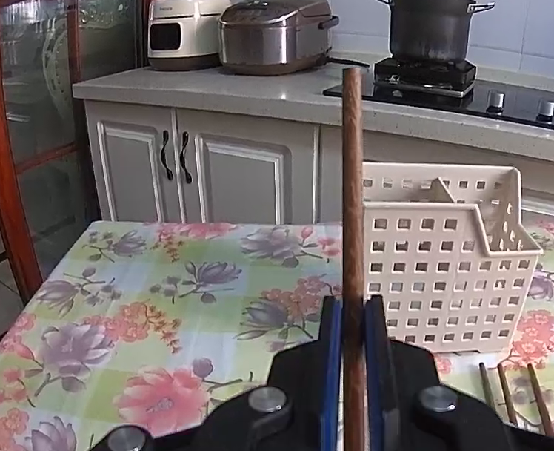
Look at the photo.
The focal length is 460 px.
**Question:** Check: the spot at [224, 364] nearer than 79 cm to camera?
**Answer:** Yes.

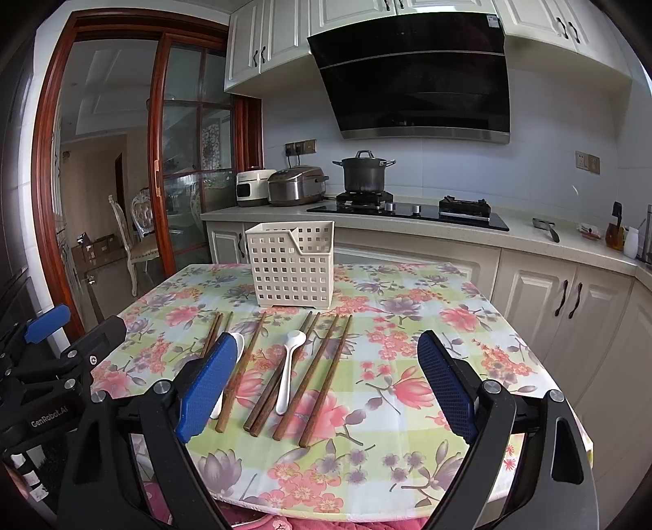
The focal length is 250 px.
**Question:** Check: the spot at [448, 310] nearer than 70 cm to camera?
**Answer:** Yes.

